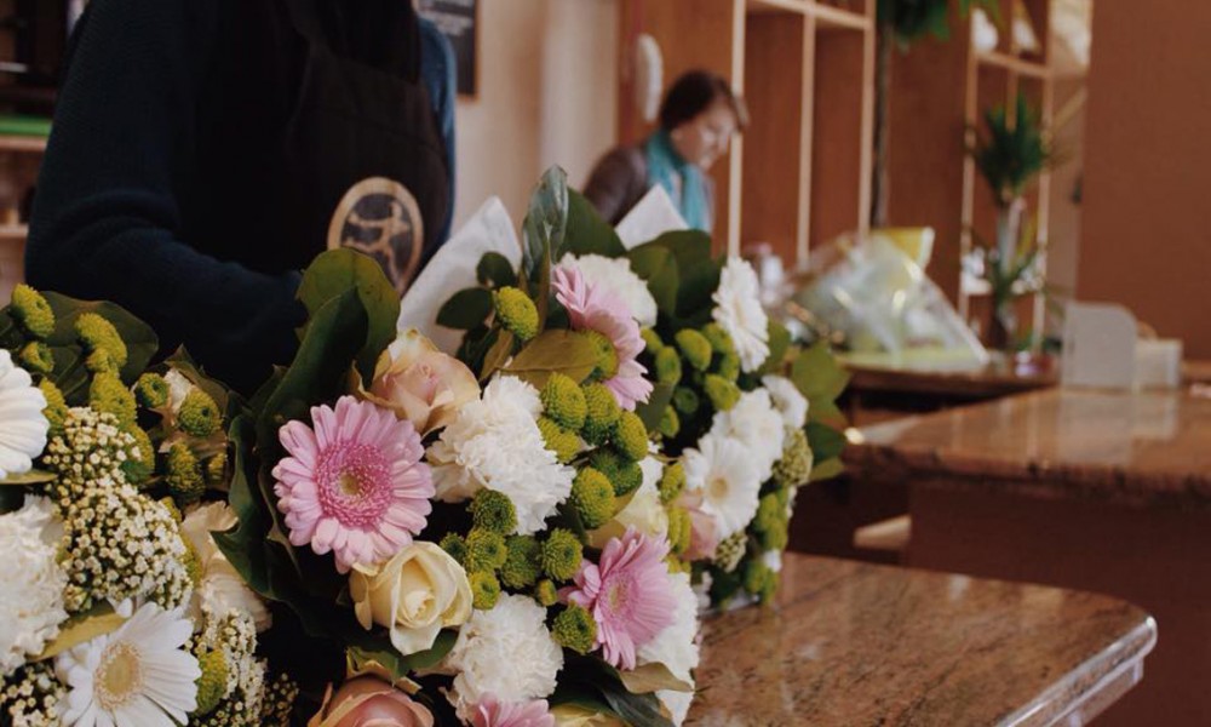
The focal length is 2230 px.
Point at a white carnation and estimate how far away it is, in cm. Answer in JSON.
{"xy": [501, 454], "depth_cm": 117.3}
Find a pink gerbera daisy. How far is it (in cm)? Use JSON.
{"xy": [353, 482], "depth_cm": 116.3}
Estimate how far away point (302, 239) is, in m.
1.37
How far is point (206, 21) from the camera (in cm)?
134.5
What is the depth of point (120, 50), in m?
1.33
